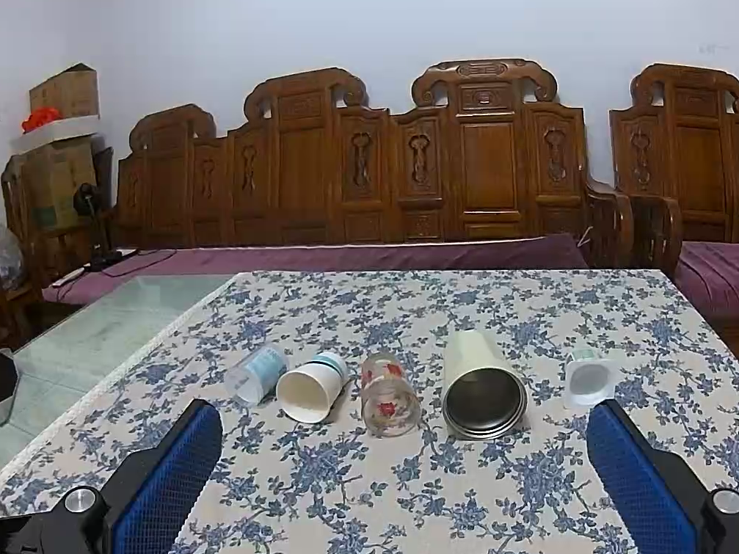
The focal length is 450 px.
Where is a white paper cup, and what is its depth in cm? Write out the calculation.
Position in the image: (306, 392)
Edges: (286, 371), (336, 398)
Size in pixels = √((336 - 286)² + (398 - 371)²) = 57 px
Physical size ≈ 6.6 cm
Distance from the camera = focal length · physical size / size in pixels = 450 · 6.6 / 57 = 52.1 cm
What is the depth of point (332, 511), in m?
0.384
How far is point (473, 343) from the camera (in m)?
0.518
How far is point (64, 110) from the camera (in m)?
1.651
